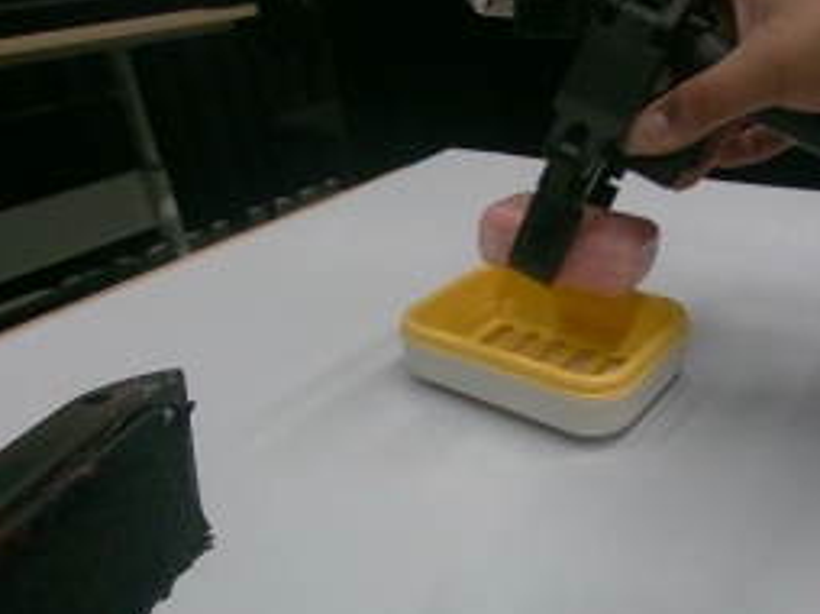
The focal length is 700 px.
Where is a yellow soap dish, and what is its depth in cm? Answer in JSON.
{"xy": [592, 379], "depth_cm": 30.0}
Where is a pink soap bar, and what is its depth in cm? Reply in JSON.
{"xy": [615, 247], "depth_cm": 31.3}
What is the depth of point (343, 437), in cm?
33.7
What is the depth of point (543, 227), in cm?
30.3
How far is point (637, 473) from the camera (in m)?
0.300
